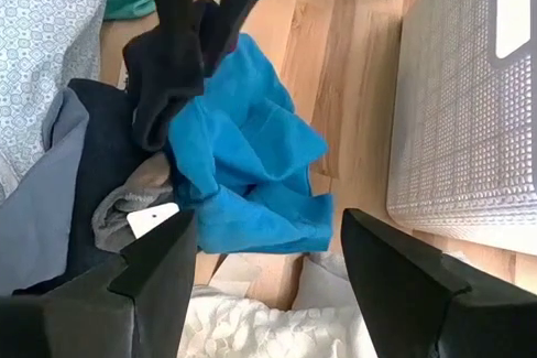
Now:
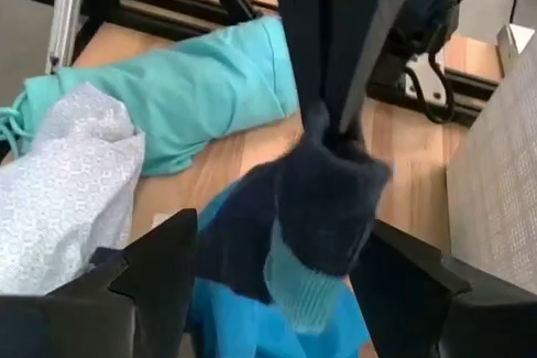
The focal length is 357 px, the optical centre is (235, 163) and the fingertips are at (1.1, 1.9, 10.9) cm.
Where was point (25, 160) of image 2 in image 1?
out of view
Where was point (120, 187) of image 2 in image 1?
[86, 22]
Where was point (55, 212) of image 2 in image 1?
[24, 41]
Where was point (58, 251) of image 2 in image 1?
[34, 81]
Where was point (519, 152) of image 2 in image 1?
out of view
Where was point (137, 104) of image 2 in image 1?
out of view
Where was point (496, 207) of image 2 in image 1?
[438, 46]
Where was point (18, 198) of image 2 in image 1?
out of view
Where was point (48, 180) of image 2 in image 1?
[10, 9]
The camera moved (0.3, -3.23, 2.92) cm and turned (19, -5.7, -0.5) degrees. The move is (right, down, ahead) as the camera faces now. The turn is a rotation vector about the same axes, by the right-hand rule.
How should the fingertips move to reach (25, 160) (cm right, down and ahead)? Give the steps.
Same point in image 1: out of view, so can't triangulate
Depth ≈ 26.2 cm
Right of the camera = (x - centre x) * depth / focal length = (25 - 235) * 26.2 / 357 = -15.4 cm
Down from the camera = (y - centre y) * depth / focal length = (160 - 163) * 26.2 / 357 = -0.2 cm
Offset = (right, down, depth) - fingertips = (-15.4, -0.2, 26.2) - (1.1, 1.9, 10.9) = (-16.5, -2.1, 15.3) cm
Would the fingertips close on that exact spot? no
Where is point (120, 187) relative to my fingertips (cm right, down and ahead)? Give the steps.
Same point in image 1: (86, 22)
Lens distortion: small
Corrected for the turn = (86, 22) rotated by (-19, 5.7, 0.5) degrees = (136, 149)
Parallax in y = 149 - 187 = -38 px
Pixels from centre = 149 - 163 = -14 px
Depth = (focal length * move down - pixels from centre * move ahead) / parallax = (357 * (-3.23) - (-14) * 2.92) / (-38) = (-1153.11 - (-40.88)) / (-38) = -1112.23 / (-38) = 29.3 cm
Right of the camera = (x - centre x) * depth / focal length = (120 - 235) * 29.3 / 357 = -9.4 cm
Down from the camera = (y - centre y) * depth / focal length = (187 - 163) * 29.3 / 357 = 2.0 cm
Offset = (right, down, depth) - fingertips = (-9.4, 2.0, 29.3) - (1.1, 1.9, 10.9) = (-10.5, 0.1, 18.4) cm
Would the fingertips close on that exact spot? no
